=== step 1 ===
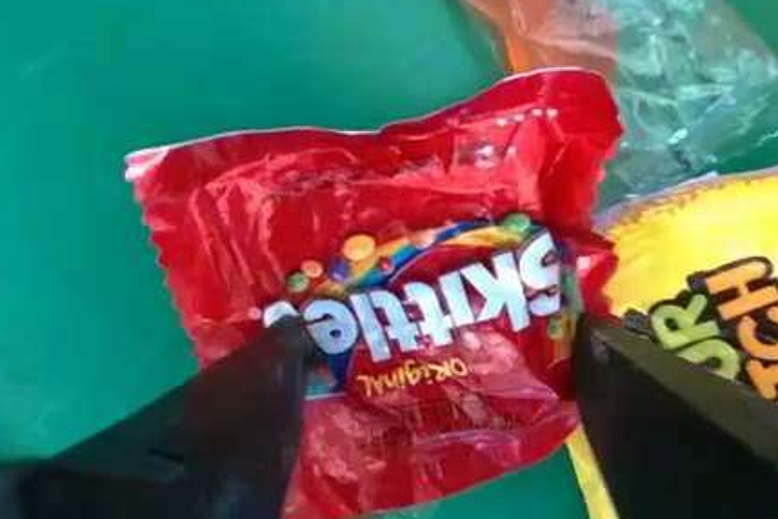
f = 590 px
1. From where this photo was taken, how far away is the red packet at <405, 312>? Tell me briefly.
It's roughly 9.3 cm from the lens.
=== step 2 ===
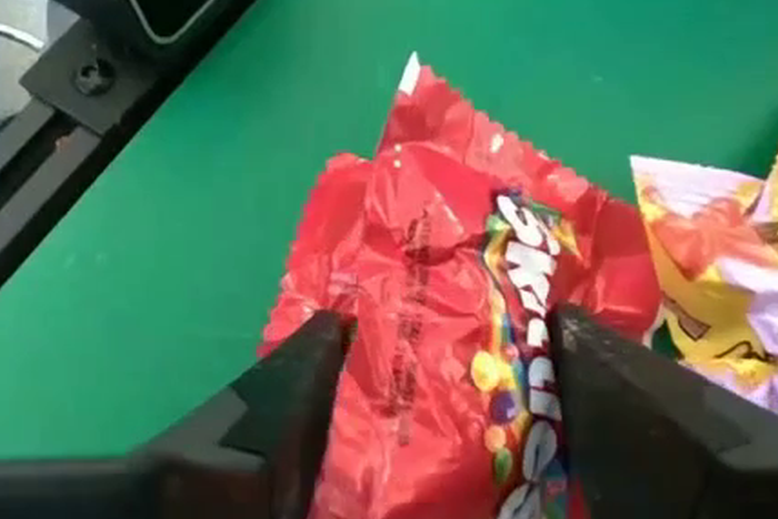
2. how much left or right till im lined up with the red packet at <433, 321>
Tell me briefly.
Around 0.3 cm to the left.
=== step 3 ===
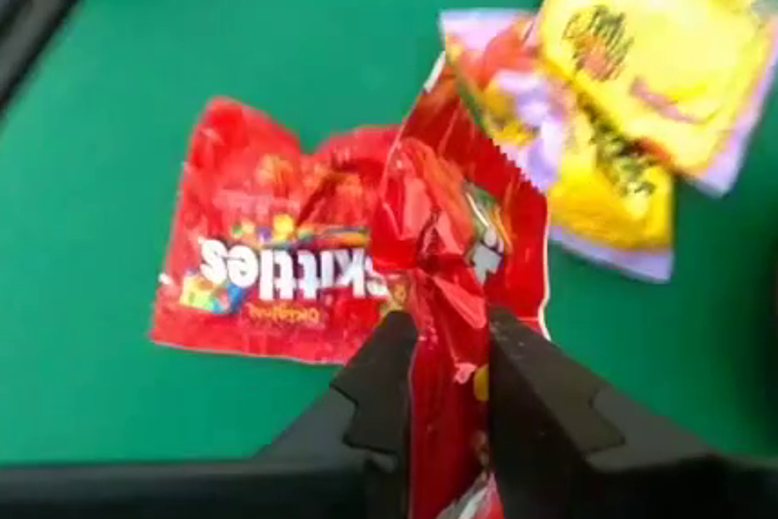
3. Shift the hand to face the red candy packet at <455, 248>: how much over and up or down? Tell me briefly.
0.1 cm to the right and 2.1 cm up, roughly.
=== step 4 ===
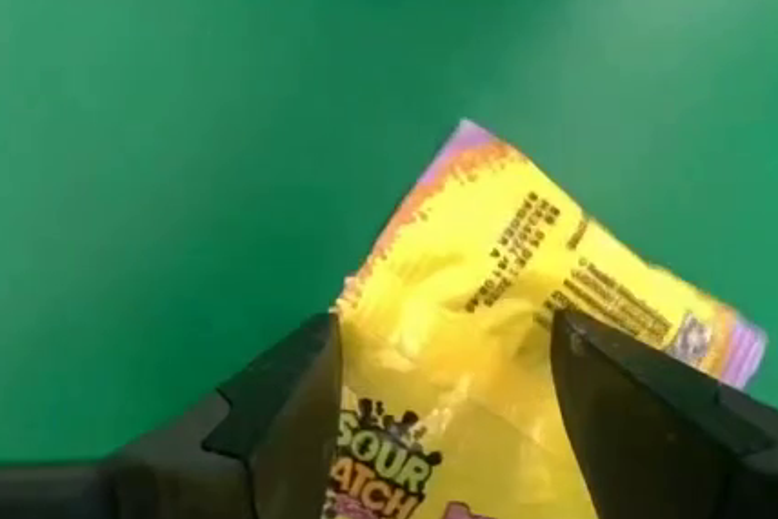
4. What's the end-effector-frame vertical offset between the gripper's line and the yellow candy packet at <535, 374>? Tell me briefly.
Shift 0.3 cm down to line up.
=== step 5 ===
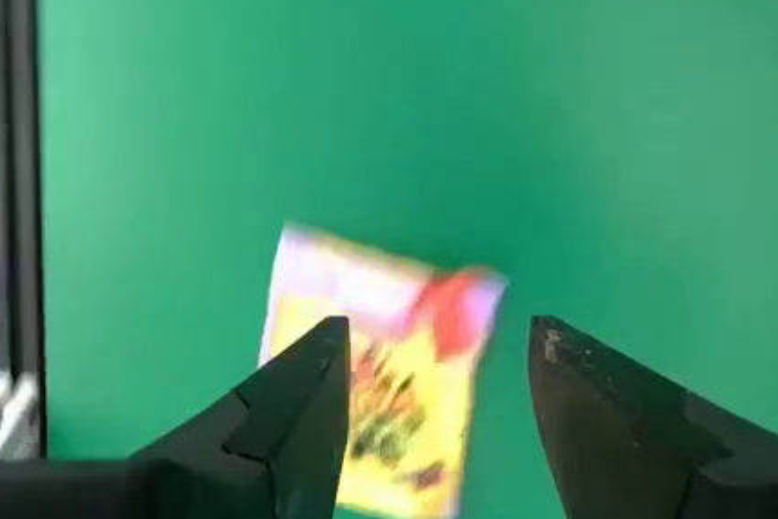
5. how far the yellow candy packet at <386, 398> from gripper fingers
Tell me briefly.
It's 8.3 cm.
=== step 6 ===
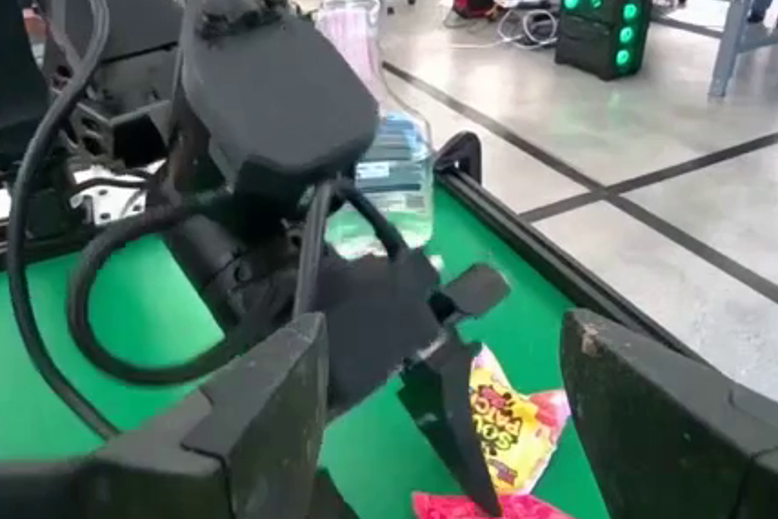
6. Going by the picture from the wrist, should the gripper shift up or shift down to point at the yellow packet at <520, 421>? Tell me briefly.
Down from the camera's view.
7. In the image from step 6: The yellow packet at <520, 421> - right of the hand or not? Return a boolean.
True
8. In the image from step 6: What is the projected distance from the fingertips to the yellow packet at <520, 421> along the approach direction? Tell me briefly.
18.2 cm from the fingertips.
